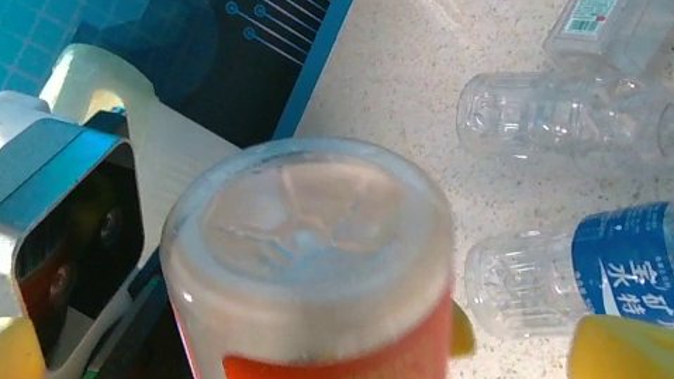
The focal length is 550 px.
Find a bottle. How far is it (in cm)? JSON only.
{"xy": [314, 289], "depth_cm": 9.0}
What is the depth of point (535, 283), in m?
0.31
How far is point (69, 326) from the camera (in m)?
0.13
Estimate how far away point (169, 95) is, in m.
0.74
